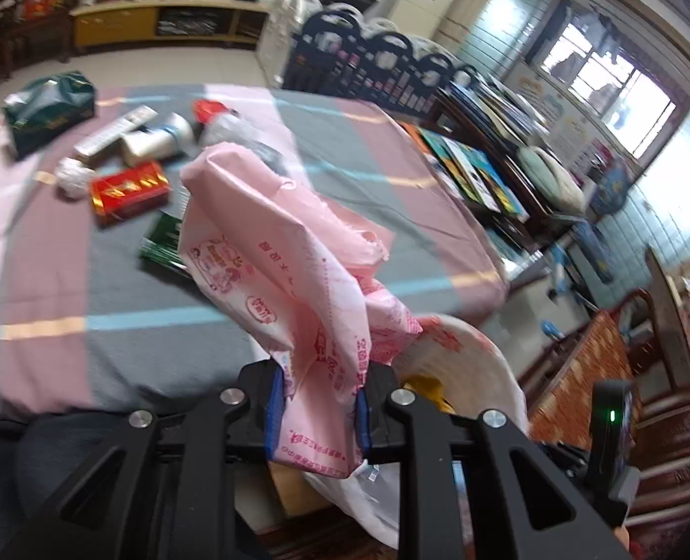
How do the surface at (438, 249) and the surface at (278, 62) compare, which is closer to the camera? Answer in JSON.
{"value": "surface at (438, 249)"}

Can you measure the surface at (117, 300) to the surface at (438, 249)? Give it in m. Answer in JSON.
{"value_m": 0.42}

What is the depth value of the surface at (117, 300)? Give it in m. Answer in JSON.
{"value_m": 0.22}

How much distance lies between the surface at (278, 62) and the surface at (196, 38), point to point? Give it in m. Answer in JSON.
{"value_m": 0.85}

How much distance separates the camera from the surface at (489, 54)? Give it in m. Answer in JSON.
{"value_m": 2.02}

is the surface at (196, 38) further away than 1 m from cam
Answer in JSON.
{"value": true}

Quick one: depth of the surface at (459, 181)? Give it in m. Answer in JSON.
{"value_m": 0.55}

